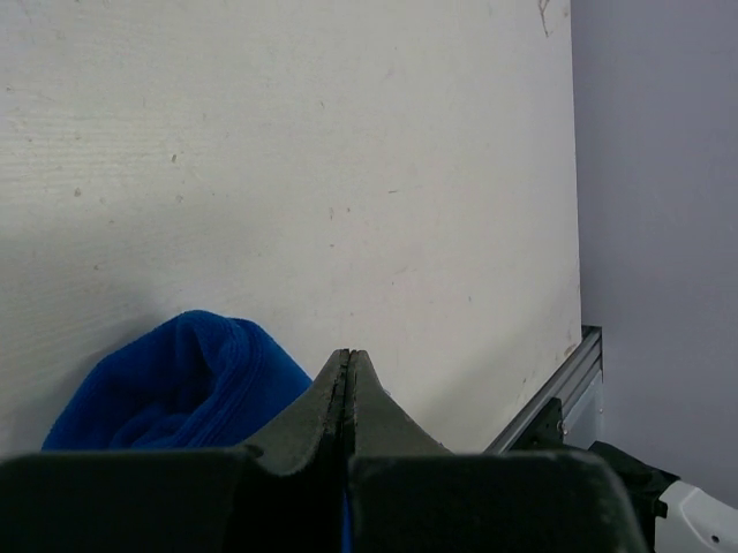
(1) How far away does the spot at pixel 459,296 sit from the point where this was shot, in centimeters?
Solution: 40.1 centimeters
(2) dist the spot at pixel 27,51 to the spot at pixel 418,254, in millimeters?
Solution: 256 millimeters
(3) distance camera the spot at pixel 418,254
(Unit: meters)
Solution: 0.352 meters
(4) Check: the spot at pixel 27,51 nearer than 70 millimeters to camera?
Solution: No
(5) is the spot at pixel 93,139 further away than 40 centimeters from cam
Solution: No
